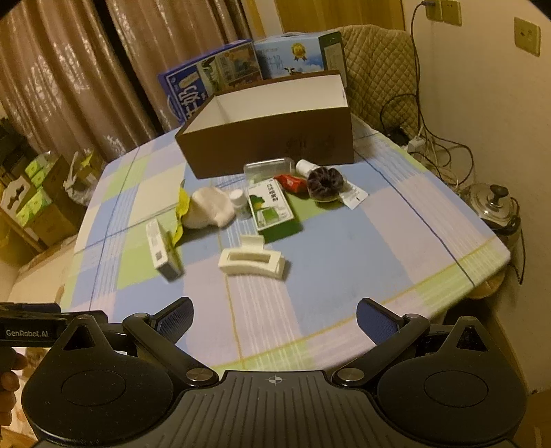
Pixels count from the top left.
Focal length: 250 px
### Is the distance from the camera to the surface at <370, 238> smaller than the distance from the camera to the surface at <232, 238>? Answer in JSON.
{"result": true}

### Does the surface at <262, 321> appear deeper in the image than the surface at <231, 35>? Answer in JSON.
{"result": false}

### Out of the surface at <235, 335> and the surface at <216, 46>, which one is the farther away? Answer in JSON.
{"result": "surface at <216, 46>"}

